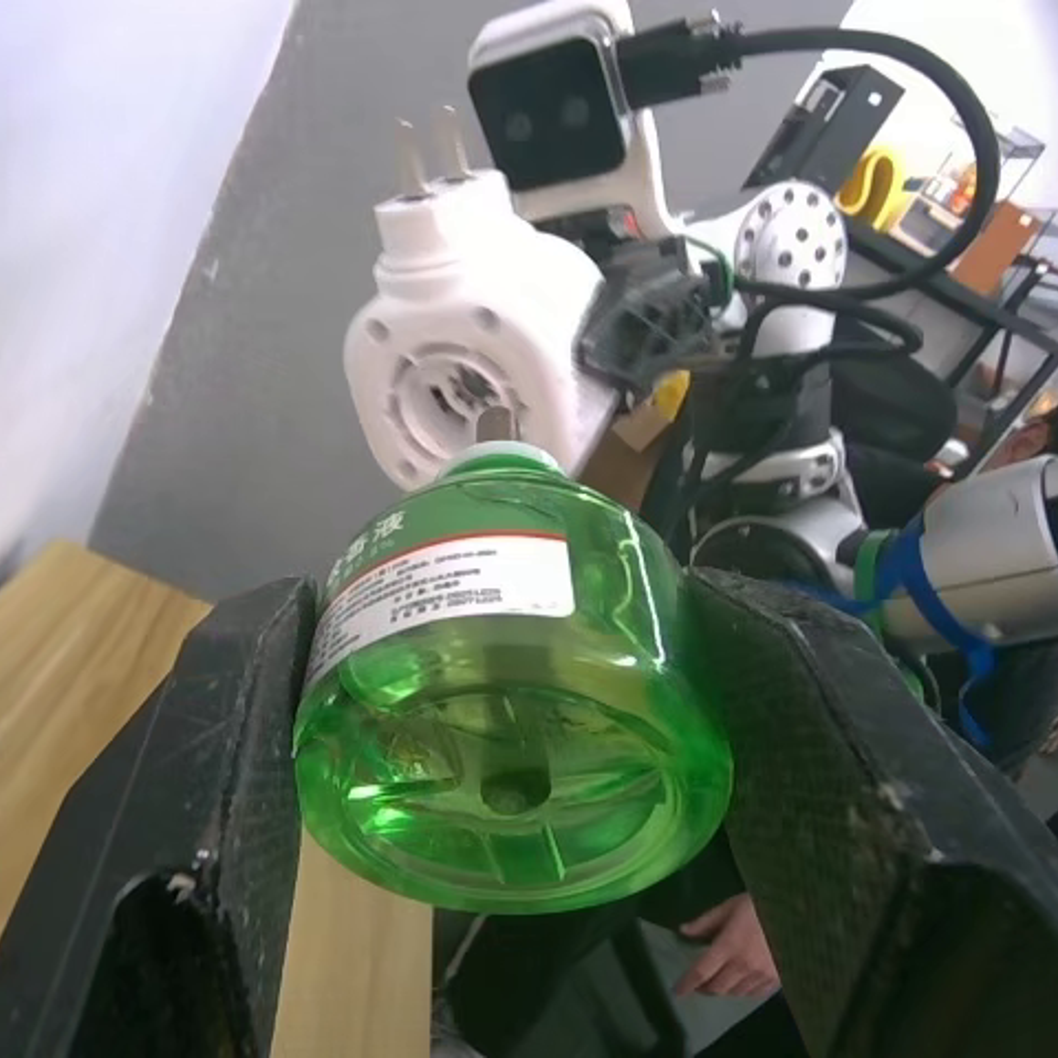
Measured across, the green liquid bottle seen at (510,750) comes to 38 mm.
